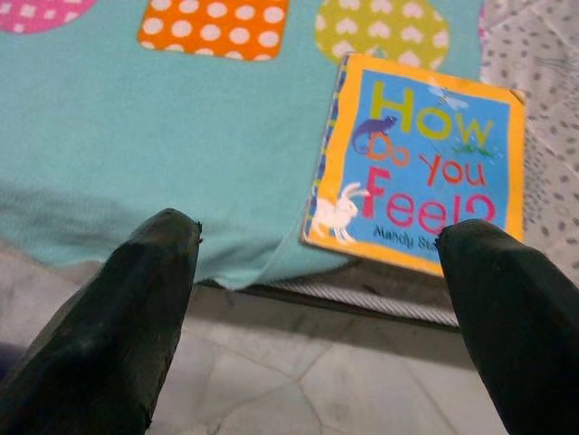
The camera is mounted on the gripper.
Depth of the book @ (x=422, y=162) from the viewer?
Answer:
Looks like 26.4 cm.
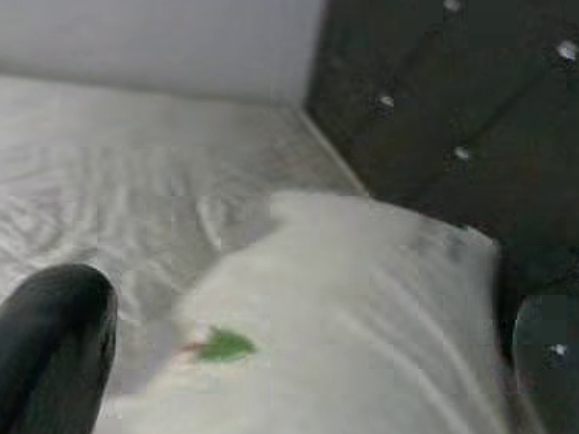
Depth of point (x=470, y=166) from the viewer?
Answer:
Looks like 86.3 cm.
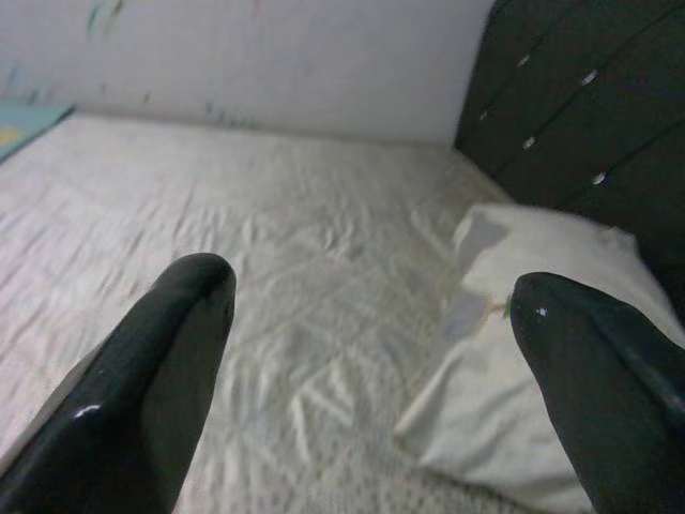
Depth of the pillow @ (x=514, y=397) from the viewer?
Answer:
Looks like 44.8 cm.
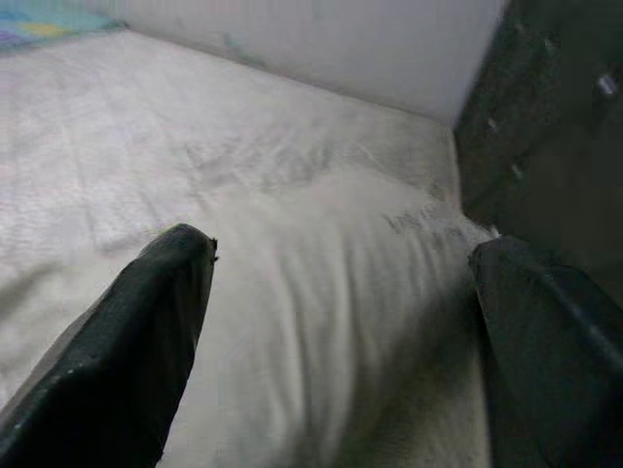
Depth of the pillow @ (x=331, y=313) from the viewer?
Answer:
Looks like 37.1 cm.
